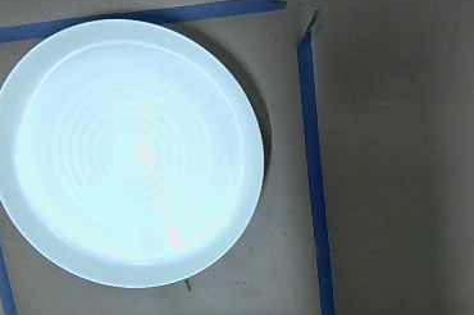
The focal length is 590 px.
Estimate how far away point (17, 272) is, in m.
0.435
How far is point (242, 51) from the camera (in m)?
0.387
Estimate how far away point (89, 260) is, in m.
0.421
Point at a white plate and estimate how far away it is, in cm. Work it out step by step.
Pixel: (126, 136)
Endpoints: (126, 21), (126, 286)
Size in the image = 286 − 21 = 265 px
Actual size ≈ 18.3 cm
Depth = focal length × actual size ÷ size in the image = 590 × 18.3 ÷ 265 = 40.7 cm
